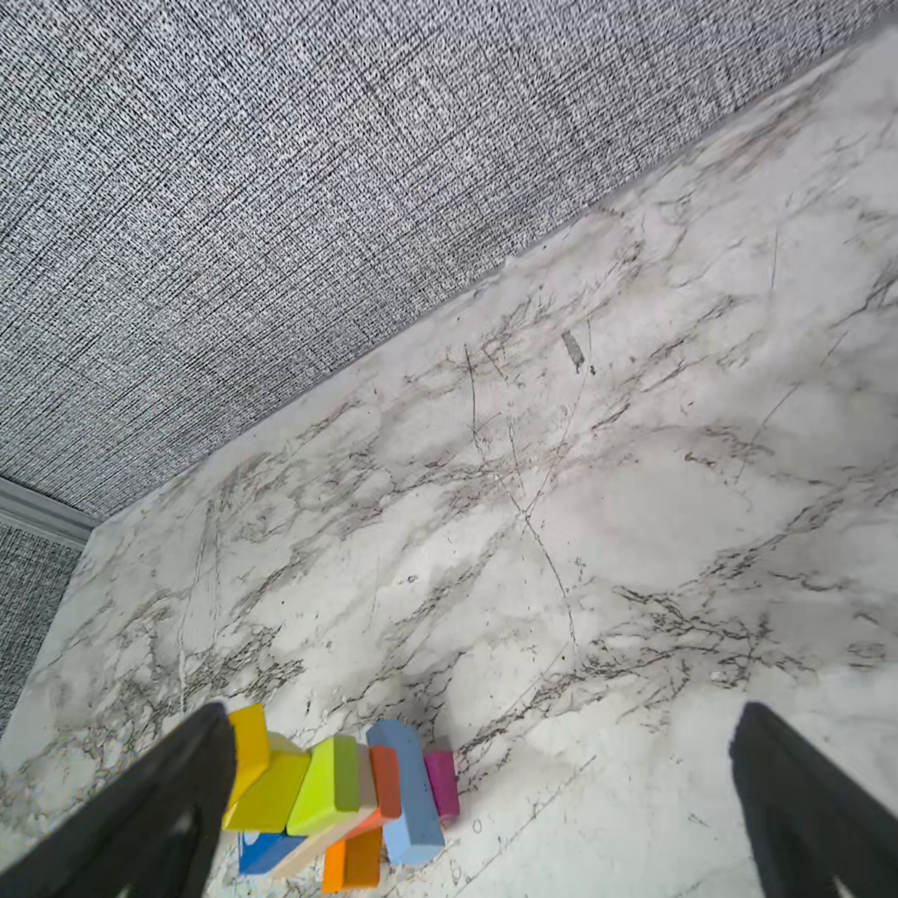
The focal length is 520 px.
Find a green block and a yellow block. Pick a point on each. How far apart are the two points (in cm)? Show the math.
Green block: at (330, 798), depth ≈ 22.3 cm
Yellow block: at (263, 808), depth ≈ 22.1 cm
Offset in the image plane ≈ 2.8 cm
Depth offset = 22.3 - 22.1 = 0.2 cm
Straight-line distance = √(offset in the image plane² + depth offset²) = √(2.8² + 0.2²) = 2.8 cm
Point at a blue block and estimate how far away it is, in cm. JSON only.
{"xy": [411, 837], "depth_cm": 24.4}
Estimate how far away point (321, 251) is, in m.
0.55
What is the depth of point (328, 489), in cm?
50.0
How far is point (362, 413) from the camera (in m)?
0.53
